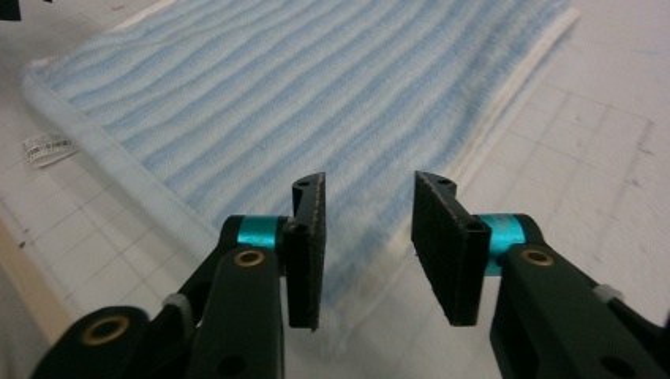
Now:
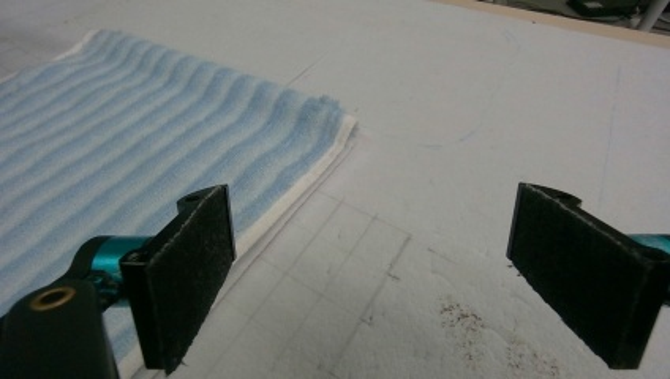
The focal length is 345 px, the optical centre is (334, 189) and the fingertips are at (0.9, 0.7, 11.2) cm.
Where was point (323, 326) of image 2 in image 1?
[590, 183]
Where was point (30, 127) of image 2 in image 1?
[253, 19]
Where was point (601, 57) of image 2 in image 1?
out of view
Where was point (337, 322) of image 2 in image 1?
[603, 181]
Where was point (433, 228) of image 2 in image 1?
out of view
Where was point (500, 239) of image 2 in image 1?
out of view
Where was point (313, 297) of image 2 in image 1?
[572, 162]
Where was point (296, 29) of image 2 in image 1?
out of view
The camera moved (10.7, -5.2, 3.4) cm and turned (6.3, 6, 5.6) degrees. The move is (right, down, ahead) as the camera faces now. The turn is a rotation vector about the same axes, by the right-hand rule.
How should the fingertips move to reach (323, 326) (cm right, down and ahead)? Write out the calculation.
Same point in image 1: (590, 183)
Lens distortion: small
Corrected for the turn = (590, 183) rotated by (-6.3, -6, -5.6) degrees = (538, 198)
Shift in x = 538 - 323 = 215 px
Pixels from centre = 538 - 334 = 204 px
Depth = (focal length * move right - pixels from centre * move ahead) / shift = (345 * 10.7 - 204 * 3.4) / 215 = (3691.5 - 693.6) / 215 = 2997.9 / 215 = 13.9 cm
Right of the camera = (x - centre x) * depth / focal length = (323 - 334) * 13.9 / 345 = -0.4 cm
Down from the camera = (y - centre y) * depth / focal length = (326 - 189) * 13.9 / 345 = 5.5 cm
From the fingertips = (right, down, depth) - fingertips = (-0.4, 5.5, 13.9) - (0.9, 0.7, 11.2) = (-1.3, 4.8, 2.7) cm
Between the fingers? no
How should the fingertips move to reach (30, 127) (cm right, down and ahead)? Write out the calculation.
Same point in image 1: (253, 19)
Lens distortion: small
Corrected for the turn = (253, 19) rotated by (-6.3, -6, -5.6) degrees = (204, 69)
Shift in x = 204 - 30 = 174 px
Pixels from centre = 204 - 334 = -130 px
Depth = (focal length * move right - pixels from centre * move ahead) / shift = (345 * 10.7 - (-130) * 3.4) / 174 = (3691.5 - (-442)) / 174 = 4133.5 / 174 = 23.8 cm
Right of the camera ≈ -21.2 cm
Down from the camera ≈ -4.3 cm
From the fingertips = (right, down, depth) - fingertips = (-21.2, -4.3, 23.8) - (0.9, 0.7, 11.2) = (-22.1, -5.0, 12.6) cm
Between the fingers? no
